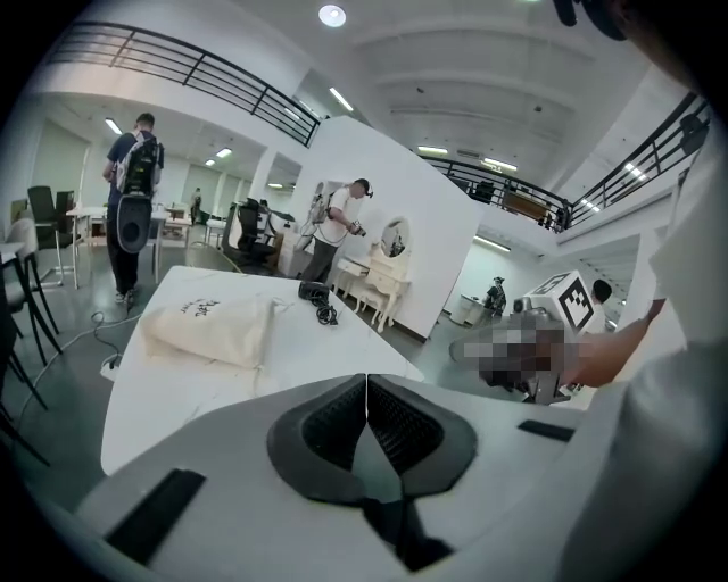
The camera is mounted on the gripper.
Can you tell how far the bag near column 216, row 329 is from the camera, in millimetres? About 261 millimetres
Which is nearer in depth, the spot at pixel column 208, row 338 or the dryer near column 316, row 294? The spot at pixel column 208, row 338
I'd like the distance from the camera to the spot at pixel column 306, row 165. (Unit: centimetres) About 341.6 centimetres
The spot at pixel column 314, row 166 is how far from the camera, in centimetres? About 330.3 centimetres
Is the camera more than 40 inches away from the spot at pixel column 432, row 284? Yes
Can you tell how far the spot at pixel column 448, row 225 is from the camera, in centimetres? About 224.6 centimetres
